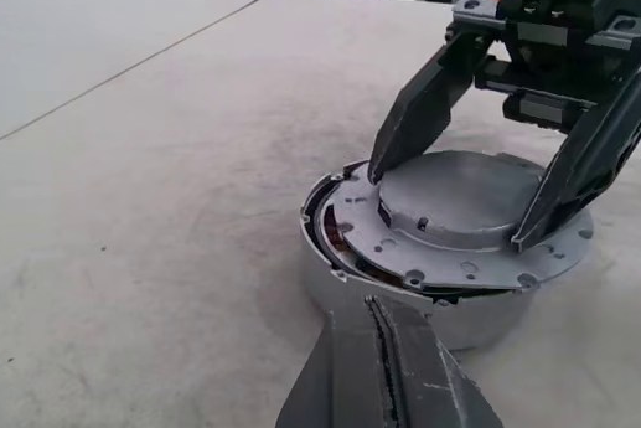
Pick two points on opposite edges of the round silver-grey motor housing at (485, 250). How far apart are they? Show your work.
Actual size ~ 9.7 cm
Edges: (303, 250), (587, 250)
Apparent size = 587 - 303 = 284 px
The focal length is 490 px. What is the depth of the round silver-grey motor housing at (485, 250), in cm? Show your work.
Distance from the camera = focal length * actual size / apparent size = 490 * 9.7 / 284 = 16.7 cm
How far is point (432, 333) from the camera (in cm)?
7.7
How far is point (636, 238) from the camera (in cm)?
22.1
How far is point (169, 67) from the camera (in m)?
0.379
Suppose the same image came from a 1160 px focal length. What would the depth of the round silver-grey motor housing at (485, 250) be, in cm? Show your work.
Distance from the camera = focal length * actual size / apparent size = 1160 * 9.7 / 284 = 39.6 cm
